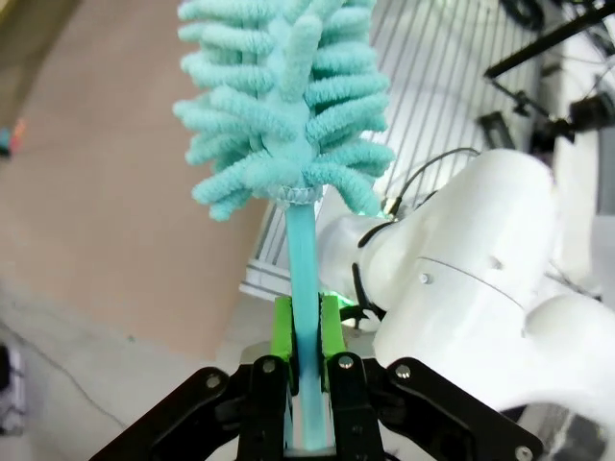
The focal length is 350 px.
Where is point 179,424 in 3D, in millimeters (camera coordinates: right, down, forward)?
(-35, 51, 80)

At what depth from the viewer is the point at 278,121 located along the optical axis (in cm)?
10.0

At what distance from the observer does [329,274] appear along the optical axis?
556mm

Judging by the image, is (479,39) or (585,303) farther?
(479,39)

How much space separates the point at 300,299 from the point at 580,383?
0.745 feet

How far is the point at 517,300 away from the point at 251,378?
209mm

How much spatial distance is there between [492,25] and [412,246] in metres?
0.724

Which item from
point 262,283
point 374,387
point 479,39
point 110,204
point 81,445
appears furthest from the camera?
point 81,445

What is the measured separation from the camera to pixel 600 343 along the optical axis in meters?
0.182

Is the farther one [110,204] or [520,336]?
[110,204]

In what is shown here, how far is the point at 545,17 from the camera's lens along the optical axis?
2.227 feet

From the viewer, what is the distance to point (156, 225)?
0.415 metres

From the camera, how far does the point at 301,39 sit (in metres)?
0.091

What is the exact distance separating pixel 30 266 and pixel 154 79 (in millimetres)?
314

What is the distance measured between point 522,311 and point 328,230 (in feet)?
1.293

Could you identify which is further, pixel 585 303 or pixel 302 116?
pixel 585 303

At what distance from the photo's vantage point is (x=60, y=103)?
0.377 meters

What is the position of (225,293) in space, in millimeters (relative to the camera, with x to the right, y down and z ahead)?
(-109, 73, 435)

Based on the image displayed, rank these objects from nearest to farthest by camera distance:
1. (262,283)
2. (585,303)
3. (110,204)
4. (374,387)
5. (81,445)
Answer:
(374,387), (585,303), (110,204), (262,283), (81,445)

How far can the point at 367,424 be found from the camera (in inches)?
3.18

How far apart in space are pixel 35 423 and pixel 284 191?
1894mm

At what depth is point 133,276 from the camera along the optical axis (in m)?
0.410

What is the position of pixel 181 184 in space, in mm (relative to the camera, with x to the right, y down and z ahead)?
(-164, -66, 420)
